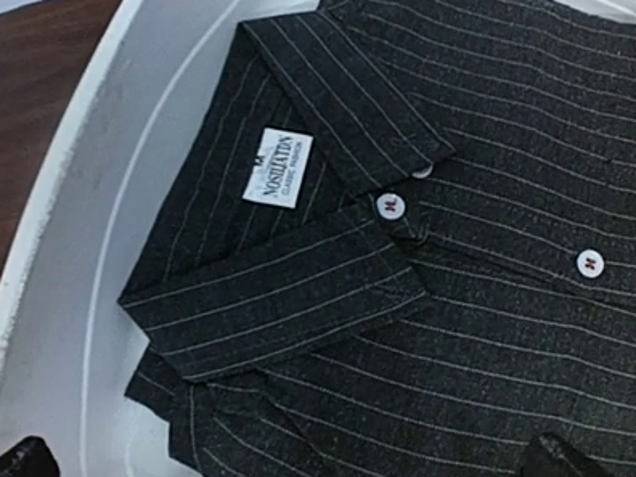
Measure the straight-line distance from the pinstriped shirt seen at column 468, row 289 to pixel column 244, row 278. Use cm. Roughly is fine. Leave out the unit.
9

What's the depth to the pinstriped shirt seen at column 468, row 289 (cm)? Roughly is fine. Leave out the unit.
20

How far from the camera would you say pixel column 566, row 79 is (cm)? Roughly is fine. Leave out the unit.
23

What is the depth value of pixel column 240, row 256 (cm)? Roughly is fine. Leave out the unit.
21

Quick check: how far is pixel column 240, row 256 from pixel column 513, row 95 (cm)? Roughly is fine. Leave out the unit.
14

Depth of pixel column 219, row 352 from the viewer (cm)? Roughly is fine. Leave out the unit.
20

